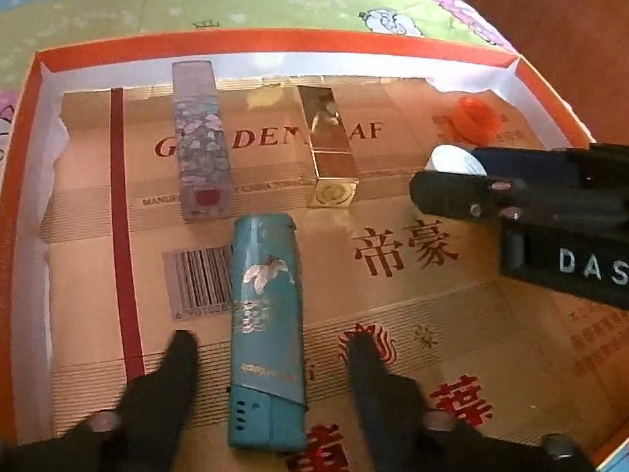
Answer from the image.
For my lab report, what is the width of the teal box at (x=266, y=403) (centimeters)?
about 2.1 centimeters
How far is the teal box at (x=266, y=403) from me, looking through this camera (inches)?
about 4.3 inches
